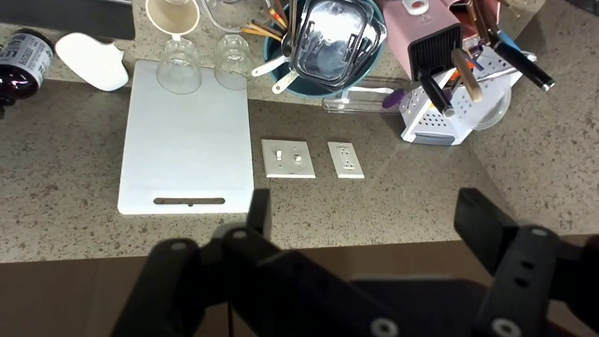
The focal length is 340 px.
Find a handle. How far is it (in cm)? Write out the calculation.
Location: (506, 52)
Edges: (497, 43), (551, 86)
Apparent span = sqrt((551 - 497)^2 + (86 - 43)^2) = 69 px
Real span ≈ 13.0 cm
Distance = focal length * real span / apparent span = 340 * 13.0 / 69 = 64.1 cm
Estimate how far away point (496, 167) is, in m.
0.982
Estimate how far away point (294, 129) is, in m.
0.892
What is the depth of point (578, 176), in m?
0.788
